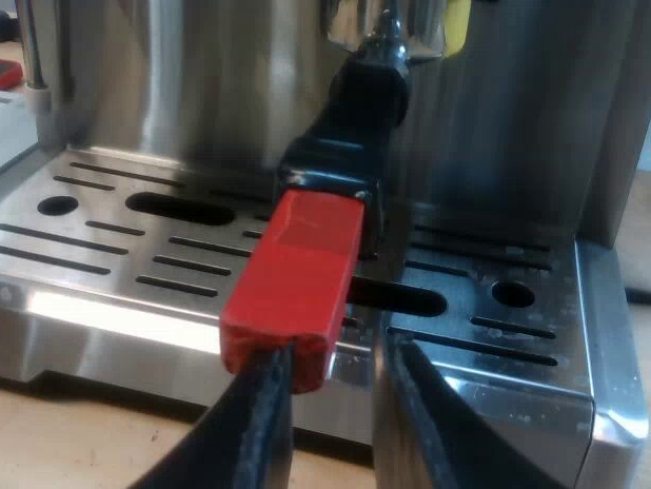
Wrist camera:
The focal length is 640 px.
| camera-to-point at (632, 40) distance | 28.4 centimetres. |
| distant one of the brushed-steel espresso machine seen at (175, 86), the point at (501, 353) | The brushed-steel espresso machine seen at (175, 86). |
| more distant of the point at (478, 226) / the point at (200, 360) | The point at (478, 226). |
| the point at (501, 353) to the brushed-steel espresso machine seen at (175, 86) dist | 21.1 centimetres. |
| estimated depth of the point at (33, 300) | 27.1 centimetres. |
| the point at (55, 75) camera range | 33.7 centimetres. |
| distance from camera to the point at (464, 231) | 33.1 centimetres. |
